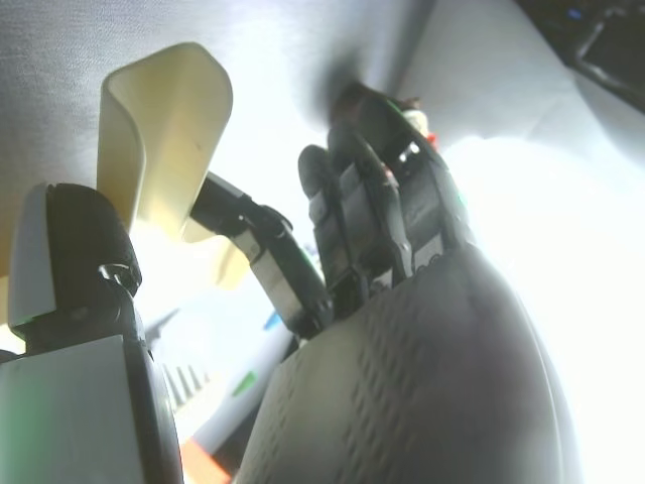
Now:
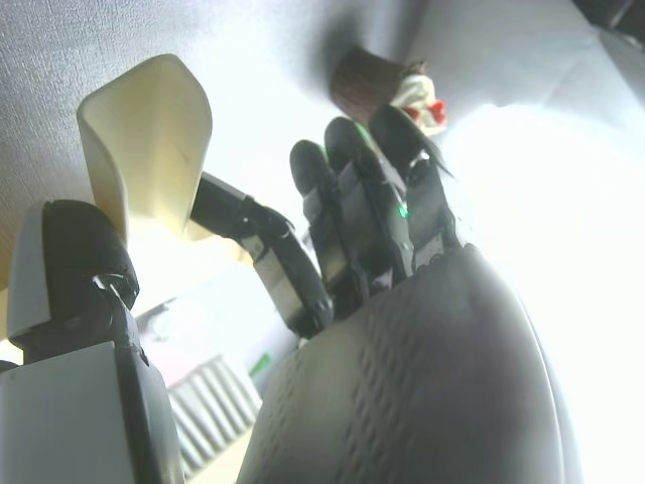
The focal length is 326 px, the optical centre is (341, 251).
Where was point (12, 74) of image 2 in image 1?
[50, 109]
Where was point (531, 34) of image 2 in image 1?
[514, 75]
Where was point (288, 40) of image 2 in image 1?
[296, 77]
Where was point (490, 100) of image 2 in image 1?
[476, 132]
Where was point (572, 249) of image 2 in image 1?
[553, 269]
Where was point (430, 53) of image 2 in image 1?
[423, 90]
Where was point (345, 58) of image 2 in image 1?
[344, 92]
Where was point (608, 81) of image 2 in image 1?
[583, 118]
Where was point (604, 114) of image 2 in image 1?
[580, 147]
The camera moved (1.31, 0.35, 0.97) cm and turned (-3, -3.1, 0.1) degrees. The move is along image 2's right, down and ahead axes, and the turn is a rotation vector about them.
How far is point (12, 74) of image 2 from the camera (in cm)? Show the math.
Same point in image 1: (50, 109)
Lens distortion: too large to triangulate
Estimated depth ≈ 10.1 cm
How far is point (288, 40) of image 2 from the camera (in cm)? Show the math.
Same point in image 1: (296, 77)
Lens distortion: small
Corrected for the turn = (296, 77) rotated by (3, 3.1, -0.1) degrees = (312, 56)
Disparity in x = 312 - 288 = 24 px
Pixels from centre = 312 - 341 = -29 px
Depth = (focal length × move right - pixels from centre × move ahead) / disparity = (326 × 1.31 - (-29) × 0.97) / 24 = (427.06 - (-28.13)) / 24 = 455.19 / 24 = 19.0 cm
